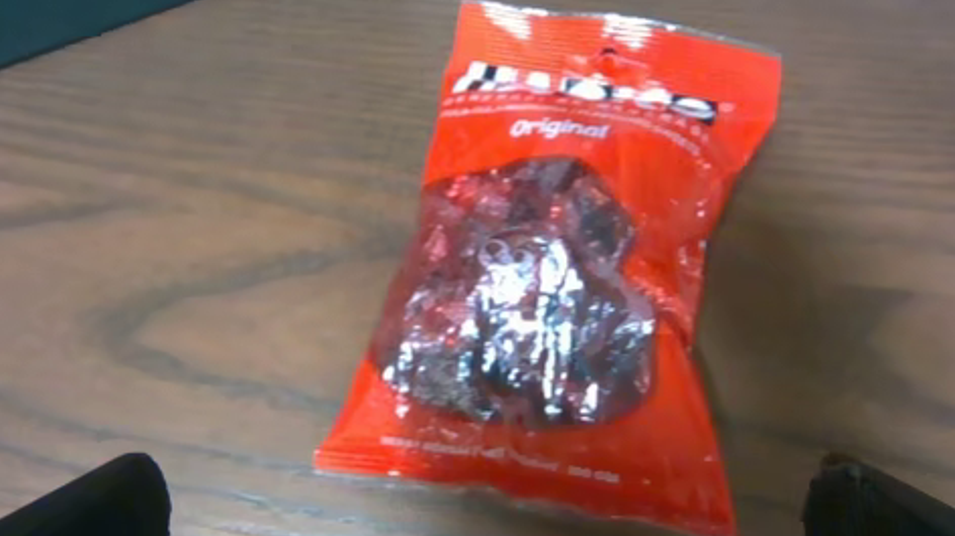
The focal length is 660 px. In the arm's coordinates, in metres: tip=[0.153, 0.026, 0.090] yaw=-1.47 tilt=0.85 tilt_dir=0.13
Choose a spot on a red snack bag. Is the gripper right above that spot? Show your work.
Red snack bag: pixel (527, 395)
Going straight down, the gripper lands at: (494, 534)
Error right in the picture ≈ 0.008 m
Error up in the picture ≈ 0.032 m
Picture right, in the arm's axes = (cos(yaw), sin(yaw)) = (cos(-1.47), sin(-1.47)) = (0.101, -0.995)
Picture up, in the arm's axes = (-sin(yaw), cos(yaw)) = (0.995, 0.101)
Move = error right · picture right + error up · picture up = 0.008 · (0.101, -0.995) + 0.032 · (0.995, 0.101) = (0.033, -0.005) m
Target = tip + move = (0.153, 0.026) + (0.033, -0.005) = (0.186, 0.021) m
Distance to move = √(0.033² + (-0.005)²) = 0.033 m
Lined up (within 0.02 m)? 0.033 ≥ 0.02, so no
